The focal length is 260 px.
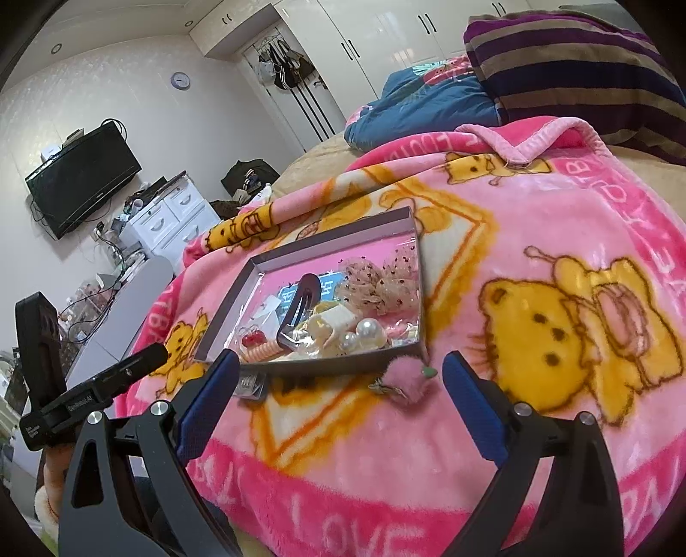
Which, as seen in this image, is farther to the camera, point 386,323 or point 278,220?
point 278,220

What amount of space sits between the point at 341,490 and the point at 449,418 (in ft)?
0.341

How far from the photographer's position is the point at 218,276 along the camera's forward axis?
57.3cm

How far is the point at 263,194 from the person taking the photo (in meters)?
1.046

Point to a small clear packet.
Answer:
(250, 387)

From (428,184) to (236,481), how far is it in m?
0.527

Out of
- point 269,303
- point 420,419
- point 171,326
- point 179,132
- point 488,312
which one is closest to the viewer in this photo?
point 420,419

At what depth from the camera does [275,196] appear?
37.20 inches

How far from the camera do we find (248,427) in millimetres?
246

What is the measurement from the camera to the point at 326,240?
41.9 cm

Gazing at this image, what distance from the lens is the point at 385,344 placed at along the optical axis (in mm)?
245

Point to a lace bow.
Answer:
(377,285)

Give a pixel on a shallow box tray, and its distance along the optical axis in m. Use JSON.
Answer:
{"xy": [330, 235], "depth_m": 0.411}

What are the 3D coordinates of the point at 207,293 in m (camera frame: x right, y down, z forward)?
(-0.303, 0.024, 0.541)

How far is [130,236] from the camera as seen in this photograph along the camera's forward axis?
1.116 m

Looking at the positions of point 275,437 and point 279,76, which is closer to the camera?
point 275,437

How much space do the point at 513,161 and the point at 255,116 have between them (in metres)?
3.164

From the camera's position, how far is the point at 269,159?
275.3 centimetres

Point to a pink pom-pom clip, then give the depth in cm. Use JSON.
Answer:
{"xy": [403, 384], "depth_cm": 18.1}

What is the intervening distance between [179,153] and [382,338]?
7.462 ft

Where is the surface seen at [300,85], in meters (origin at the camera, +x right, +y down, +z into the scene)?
(-0.496, -2.388, 2.494)
